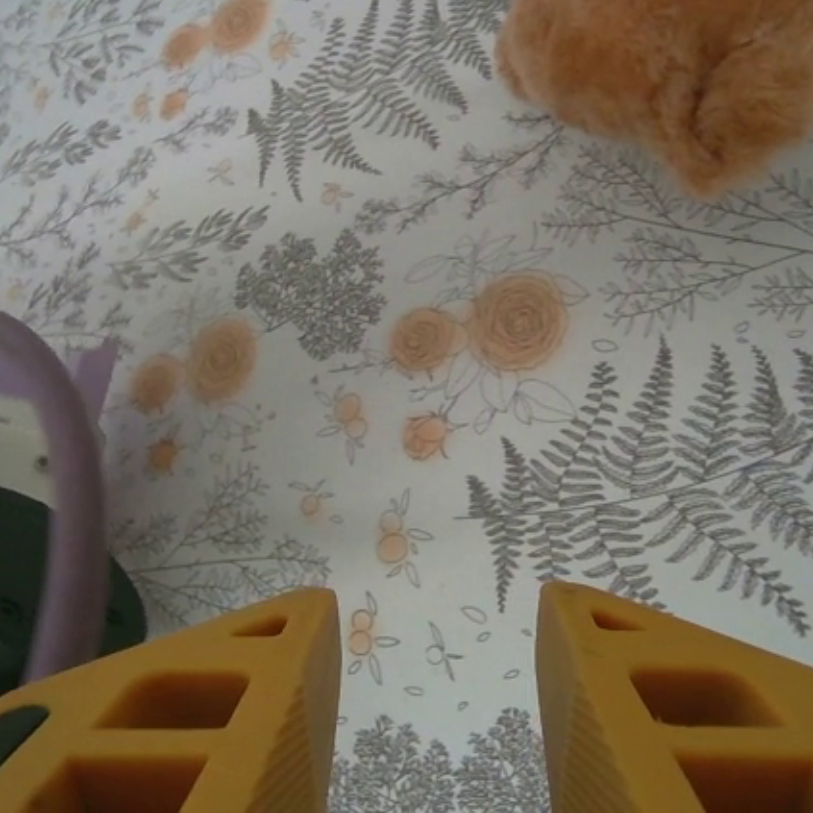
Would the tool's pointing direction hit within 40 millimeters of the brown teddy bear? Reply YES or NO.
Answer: NO
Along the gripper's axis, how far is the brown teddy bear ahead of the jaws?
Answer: Close to 160 millimeters.
